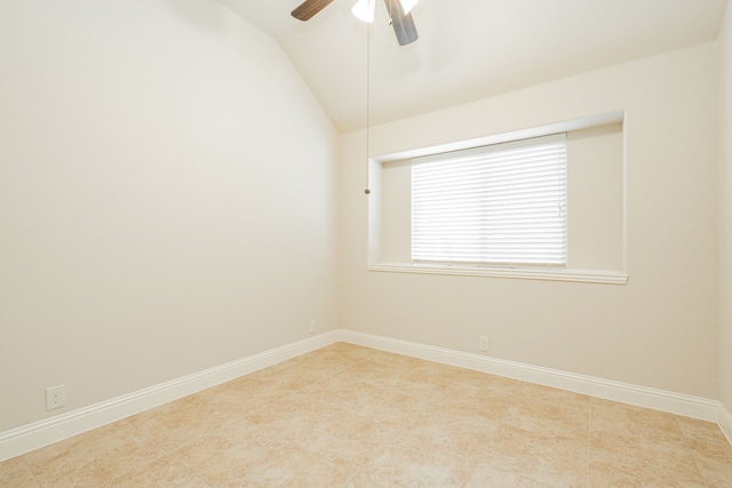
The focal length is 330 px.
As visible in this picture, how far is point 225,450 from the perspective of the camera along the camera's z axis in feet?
5.82

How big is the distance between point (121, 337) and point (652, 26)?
3.93 meters

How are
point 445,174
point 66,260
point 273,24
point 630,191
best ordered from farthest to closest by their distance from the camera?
point 445,174
point 273,24
point 630,191
point 66,260

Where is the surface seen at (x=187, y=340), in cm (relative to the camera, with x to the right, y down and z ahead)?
(-134, 72, 248)

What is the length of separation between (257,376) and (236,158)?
1860 mm

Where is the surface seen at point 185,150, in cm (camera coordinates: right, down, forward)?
(-134, -70, 246)

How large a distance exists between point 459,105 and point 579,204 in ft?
4.43

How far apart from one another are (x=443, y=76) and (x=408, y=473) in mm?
2890

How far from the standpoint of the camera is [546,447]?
5.95 ft

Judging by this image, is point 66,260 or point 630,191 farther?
point 630,191

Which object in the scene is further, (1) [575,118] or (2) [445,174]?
(2) [445,174]

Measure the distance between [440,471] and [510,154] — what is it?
2.62 m

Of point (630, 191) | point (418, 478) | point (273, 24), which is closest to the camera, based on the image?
point (418, 478)

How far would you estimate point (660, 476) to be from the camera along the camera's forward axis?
5.22 feet

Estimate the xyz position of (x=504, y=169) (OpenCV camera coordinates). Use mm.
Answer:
(1305, -698, 3115)

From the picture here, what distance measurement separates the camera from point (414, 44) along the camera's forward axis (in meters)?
2.76

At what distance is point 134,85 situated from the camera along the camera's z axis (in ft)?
7.13

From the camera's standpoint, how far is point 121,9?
2107mm

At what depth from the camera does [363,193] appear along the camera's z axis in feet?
12.3

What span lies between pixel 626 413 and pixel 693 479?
25.5 inches

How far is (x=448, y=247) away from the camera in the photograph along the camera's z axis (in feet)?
11.4

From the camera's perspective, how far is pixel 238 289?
283 centimetres

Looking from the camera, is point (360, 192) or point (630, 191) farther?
point (360, 192)
